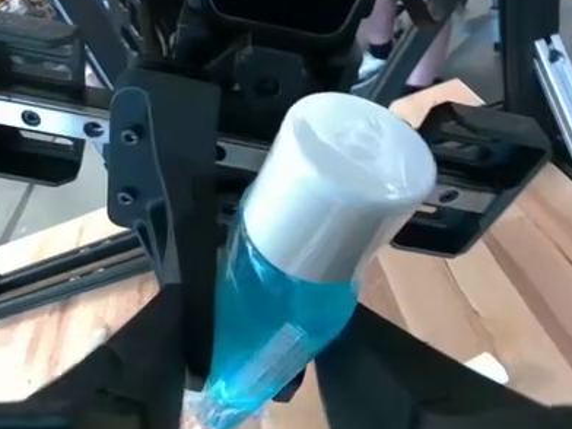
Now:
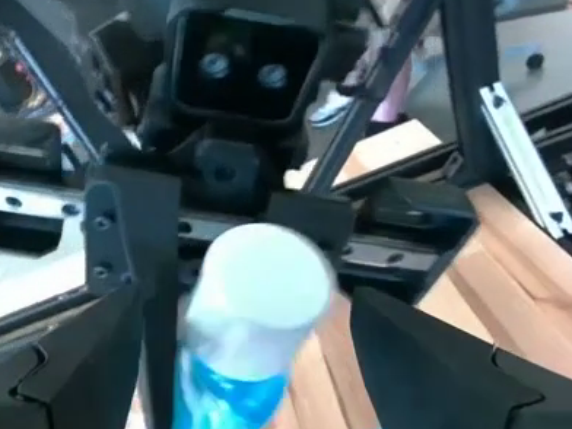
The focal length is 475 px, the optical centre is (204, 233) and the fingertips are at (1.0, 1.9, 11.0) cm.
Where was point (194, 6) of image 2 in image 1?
out of view
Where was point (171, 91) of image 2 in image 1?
out of view
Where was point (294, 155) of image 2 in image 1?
[343, 75]
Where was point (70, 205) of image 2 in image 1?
[93, 123]
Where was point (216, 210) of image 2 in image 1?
[253, 136]
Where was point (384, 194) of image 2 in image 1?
[442, 122]
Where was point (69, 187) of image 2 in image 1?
[91, 106]
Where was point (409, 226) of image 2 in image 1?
[464, 163]
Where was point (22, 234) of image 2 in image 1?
[40, 162]
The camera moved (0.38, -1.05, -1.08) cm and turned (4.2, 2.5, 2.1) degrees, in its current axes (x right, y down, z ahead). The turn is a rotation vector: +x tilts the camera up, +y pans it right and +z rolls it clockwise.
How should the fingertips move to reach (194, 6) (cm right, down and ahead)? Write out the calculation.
In image 1: out of view, so can't triangulate
Depth ≈ 13.2 cm
Right of the camera = (x - centre x) * depth / focal length = (194 - 204) * 13.2 / 475 = -0.3 cm
Down from the camera = (y - centre y) * depth / focal length = (6 - 233) * 13.2 / 475 = -6.3 cm
Offset = (right, down, depth) - fingertips = (-0.3, -6.3, 13.2) - (1.0, 1.9, 11.0) = (-1.3, -8.2, 2.2) cm
Would closing now pinch that exact spot? no
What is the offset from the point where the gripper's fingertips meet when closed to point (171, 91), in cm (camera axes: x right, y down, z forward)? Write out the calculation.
In image 1: out of view, so can't triangulate
Depth ≈ 16.2 cm
Right of the camera = (x - centre x) * depth / focal length = (171 - 204) * 16.2 / 475 = -1.1 cm
Down from the camera = (y - centre y) * depth / focal length = (91 - 233) * 16.2 / 475 = -4.8 cm
Offset = (right, down, depth) - fingertips = (-1.1, -4.8, 16.2) - (1.0, 1.9, 11.0) = (-2.1, -6.7, 5.2) cm
Would closing now pinch that exact spot? no
